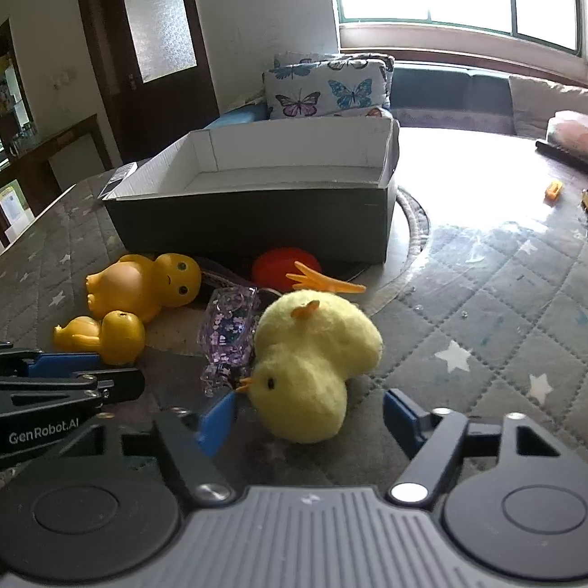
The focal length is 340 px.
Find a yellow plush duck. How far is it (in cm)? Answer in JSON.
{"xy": [314, 339], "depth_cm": 15.6}
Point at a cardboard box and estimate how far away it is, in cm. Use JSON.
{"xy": [311, 184], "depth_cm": 23.0}
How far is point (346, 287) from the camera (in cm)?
19.2
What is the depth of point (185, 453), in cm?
6.7
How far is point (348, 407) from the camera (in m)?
0.18
